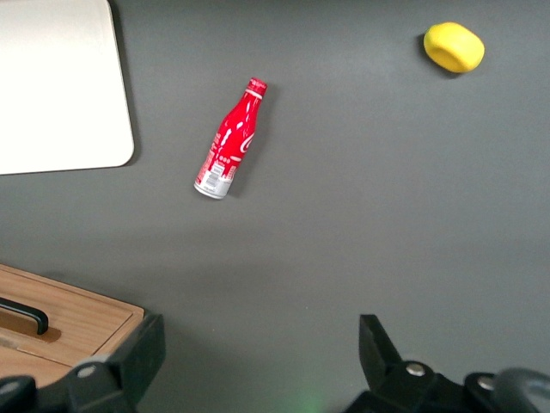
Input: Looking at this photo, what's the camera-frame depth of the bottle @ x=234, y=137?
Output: From where the picture was taken, the bottle @ x=234, y=137 is about 48 cm away.
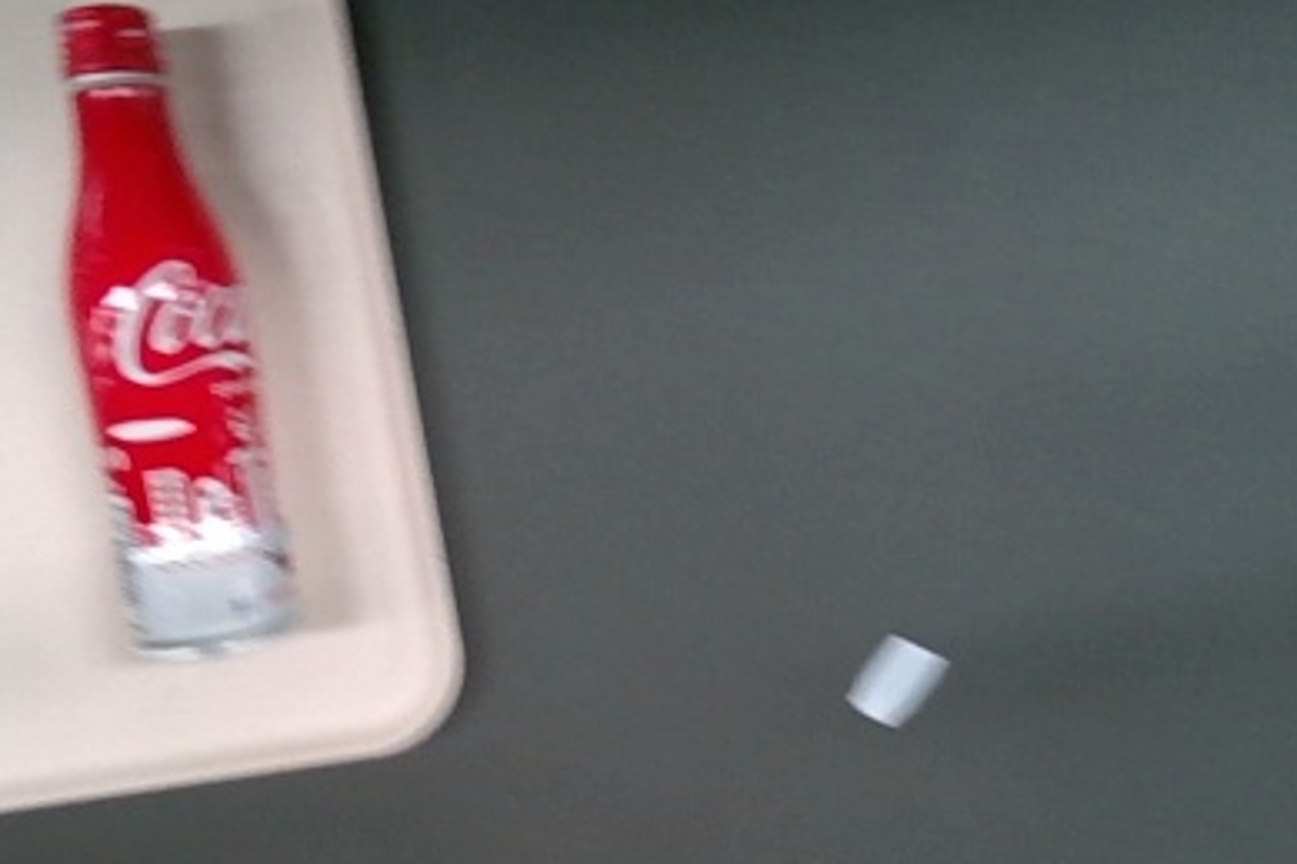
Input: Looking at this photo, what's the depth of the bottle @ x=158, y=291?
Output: From where the picture was taken, the bottle @ x=158, y=291 is about 37 cm away.
